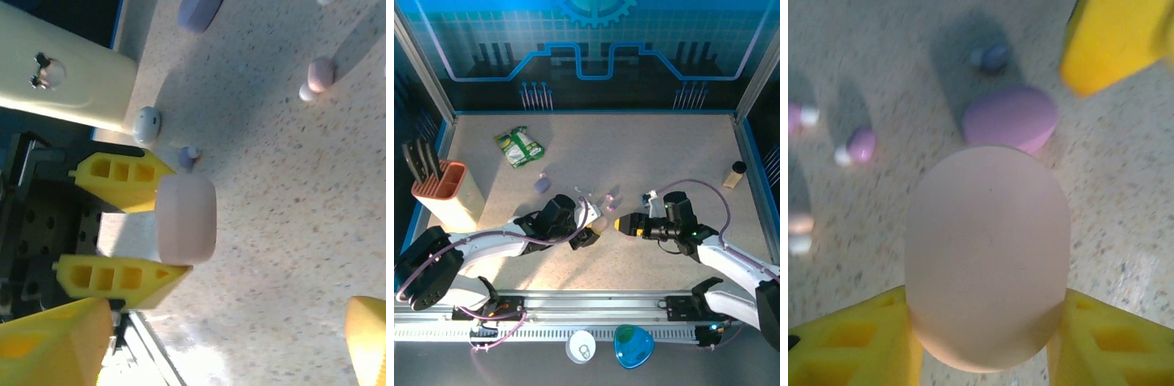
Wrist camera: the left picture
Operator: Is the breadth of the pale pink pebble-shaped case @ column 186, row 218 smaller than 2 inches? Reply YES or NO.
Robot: YES
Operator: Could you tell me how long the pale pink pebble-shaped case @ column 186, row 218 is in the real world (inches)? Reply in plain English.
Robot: That's around 1.7 inches.
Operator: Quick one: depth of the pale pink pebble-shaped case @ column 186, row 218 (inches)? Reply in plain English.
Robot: 5.5 inches or so.
